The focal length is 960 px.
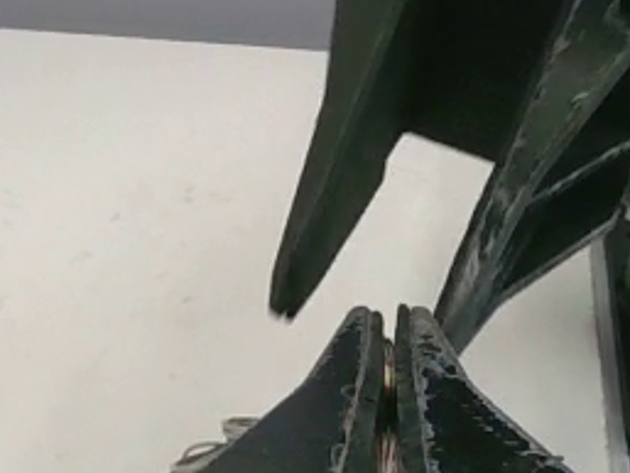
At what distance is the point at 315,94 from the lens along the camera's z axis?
717 millimetres

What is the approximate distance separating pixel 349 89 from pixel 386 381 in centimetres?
9.2

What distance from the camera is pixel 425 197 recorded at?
632mm

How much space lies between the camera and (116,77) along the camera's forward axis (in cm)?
73.8

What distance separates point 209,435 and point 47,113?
310 mm

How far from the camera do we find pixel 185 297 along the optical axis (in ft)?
1.883

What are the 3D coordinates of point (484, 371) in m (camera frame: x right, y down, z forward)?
(0.094, 0.074, 0.529)

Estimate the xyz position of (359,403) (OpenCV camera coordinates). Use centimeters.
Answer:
(0.5, 1.8, 10.3)

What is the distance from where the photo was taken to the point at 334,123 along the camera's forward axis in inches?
7.59

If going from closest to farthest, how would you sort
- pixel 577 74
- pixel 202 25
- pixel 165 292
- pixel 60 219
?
pixel 577 74 → pixel 165 292 → pixel 60 219 → pixel 202 25

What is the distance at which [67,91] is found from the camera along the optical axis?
0.723m

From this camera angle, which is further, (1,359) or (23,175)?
(23,175)

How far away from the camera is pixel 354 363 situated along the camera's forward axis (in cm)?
11.5

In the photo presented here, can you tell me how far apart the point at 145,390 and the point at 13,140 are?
0.246 meters

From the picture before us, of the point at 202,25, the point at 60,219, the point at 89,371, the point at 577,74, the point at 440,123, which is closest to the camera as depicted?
the point at 577,74

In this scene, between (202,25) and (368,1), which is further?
(202,25)

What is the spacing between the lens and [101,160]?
0.666 m

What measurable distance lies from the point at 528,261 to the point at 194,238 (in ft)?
1.368

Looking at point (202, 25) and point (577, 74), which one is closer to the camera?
point (577, 74)

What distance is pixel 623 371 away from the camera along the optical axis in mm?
519

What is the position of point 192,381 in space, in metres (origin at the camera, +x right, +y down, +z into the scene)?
(-0.065, 0.078, 0.529)

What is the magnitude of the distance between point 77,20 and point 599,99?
72.2cm

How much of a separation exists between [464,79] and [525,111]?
0.049 m
